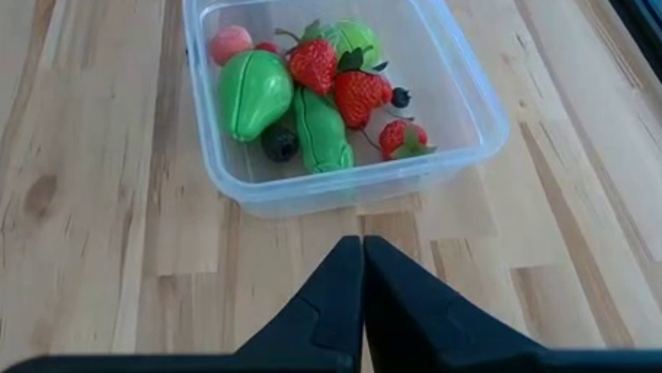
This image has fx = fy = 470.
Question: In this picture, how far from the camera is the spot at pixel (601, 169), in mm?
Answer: approx. 349 mm

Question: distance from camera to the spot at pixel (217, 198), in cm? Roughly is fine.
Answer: approx. 30 cm

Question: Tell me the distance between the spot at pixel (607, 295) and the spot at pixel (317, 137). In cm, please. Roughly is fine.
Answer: approx. 21 cm

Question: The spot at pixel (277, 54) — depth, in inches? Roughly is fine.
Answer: approx. 13 in

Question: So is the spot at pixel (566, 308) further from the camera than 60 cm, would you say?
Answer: no

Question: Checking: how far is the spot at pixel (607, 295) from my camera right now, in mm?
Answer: approx. 301 mm

